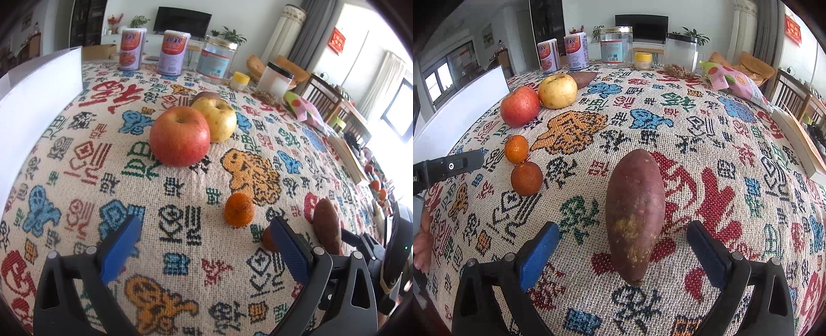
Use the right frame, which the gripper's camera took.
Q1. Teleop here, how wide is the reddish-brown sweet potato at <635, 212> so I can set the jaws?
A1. The physical width of the reddish-brown sweet potato at <635, 212> comes out to 3.6 cm.

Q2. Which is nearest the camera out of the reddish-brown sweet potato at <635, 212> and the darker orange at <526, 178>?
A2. When the reddish-brown sweet potato at <635, 212> and the darker orange at <526, 178> are compared by distance to the camera, the closer is the reddish-brown sweet potato.

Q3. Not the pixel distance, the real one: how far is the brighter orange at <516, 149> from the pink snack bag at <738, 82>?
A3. In the real scene, the brighter orange at <516, 149> and the pink snack bag at <738, 82> are separated by 43.5 cm, point to point.

